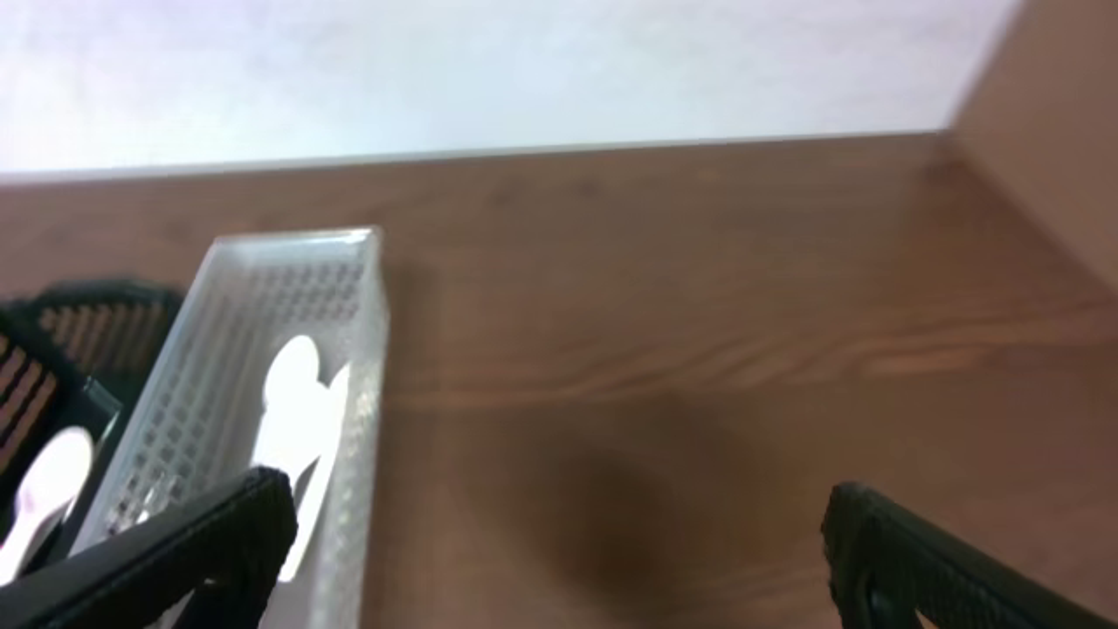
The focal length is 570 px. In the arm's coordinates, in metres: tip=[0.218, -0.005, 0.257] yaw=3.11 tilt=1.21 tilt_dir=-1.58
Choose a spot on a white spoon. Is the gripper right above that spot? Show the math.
White spoon: at (56, 474)
Spot straight below the gripper: below the image
Gap right in the image: about -0.330 m
Gap up in the image: about 0.135 m
Image right, in the arm's axes = (cos(yaw), sin(yaw)) = (cos(3.11), sin(3.11)) = (-1.000, 0.032)
Image up, in the arm's axes = (-sin(yaw), cos(yaw)) = (-0.032, -1.000)
Move = gap right * image right + gap up * image up = -0.330 * (-1.000, 0.032) + 0.135 * (-0.032, -1.000) = (0.326, -0.146) m
Goal = tip + move = (0.218, -0.005) + (0.326, -0.146) = (0.544, -0.151) m
Distance to move = sqrt(0.326^2 + (-0.146)^2) = 0.357 m
Lined up (within 0.02 m)? 0.357 >= 0.02, so no
